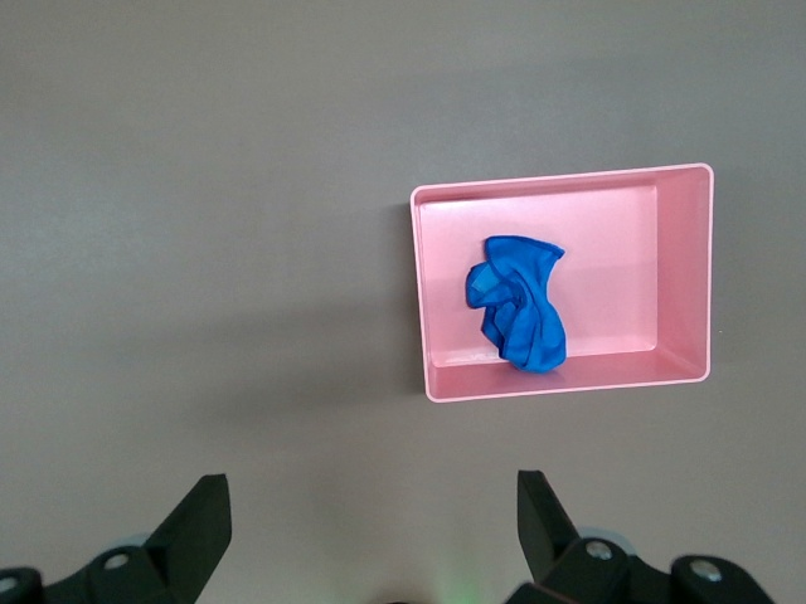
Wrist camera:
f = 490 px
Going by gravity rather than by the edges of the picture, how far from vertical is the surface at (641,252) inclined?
approximately 89°
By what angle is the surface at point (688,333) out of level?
approximately 82°
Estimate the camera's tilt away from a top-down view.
approximately 9°
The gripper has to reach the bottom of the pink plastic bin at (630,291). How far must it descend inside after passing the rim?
approximately 3.3 inches
